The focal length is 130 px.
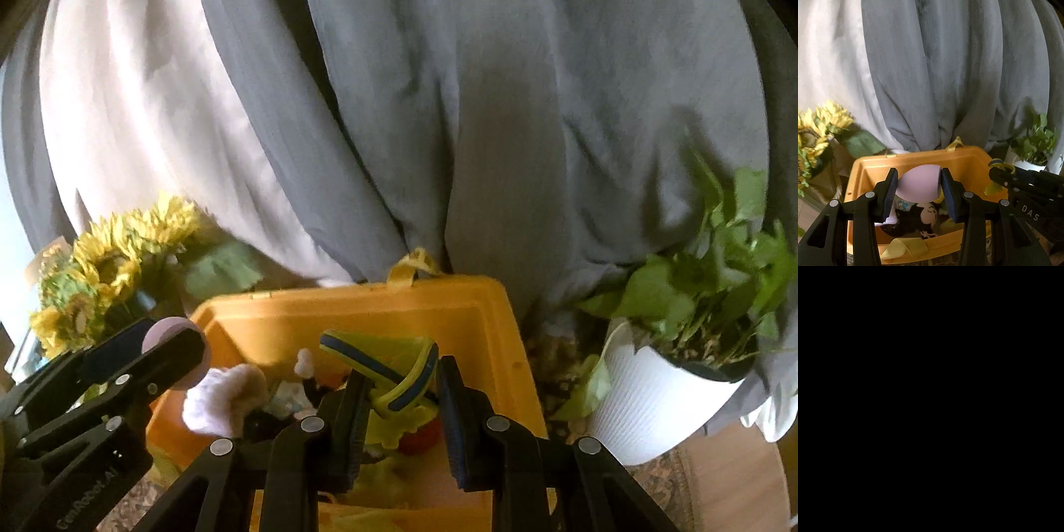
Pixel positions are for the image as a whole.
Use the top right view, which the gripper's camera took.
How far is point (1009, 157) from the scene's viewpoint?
0.956 feet

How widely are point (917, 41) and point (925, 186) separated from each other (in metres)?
0.244

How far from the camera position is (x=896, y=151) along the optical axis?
15.43 inches

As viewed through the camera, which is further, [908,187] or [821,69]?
[821,69]

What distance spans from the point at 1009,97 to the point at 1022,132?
16.0 cm

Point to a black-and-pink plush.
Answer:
(918,218)

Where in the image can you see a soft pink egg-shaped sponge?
[918,186]

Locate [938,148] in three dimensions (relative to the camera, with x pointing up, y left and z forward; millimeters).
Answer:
(-46, -23, 368)

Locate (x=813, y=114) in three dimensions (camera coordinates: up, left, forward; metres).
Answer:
(0.037, 0.204, 0.145)

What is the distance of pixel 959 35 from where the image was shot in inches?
9.55

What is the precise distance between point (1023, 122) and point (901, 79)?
0.413 metres

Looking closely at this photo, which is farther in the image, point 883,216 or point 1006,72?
point 1006,72

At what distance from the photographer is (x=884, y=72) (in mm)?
254

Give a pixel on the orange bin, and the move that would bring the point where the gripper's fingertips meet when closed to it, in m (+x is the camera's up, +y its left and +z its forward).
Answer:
(920,158), offset (-0.013, 0.009, 0.131)

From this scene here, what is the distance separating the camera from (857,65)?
0.249 meters

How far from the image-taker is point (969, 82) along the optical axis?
296mm

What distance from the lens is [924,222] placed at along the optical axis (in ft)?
0.618

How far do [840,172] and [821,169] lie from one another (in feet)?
0.270

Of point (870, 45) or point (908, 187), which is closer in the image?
point (908, 187)

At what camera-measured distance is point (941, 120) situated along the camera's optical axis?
33.0 centimetres
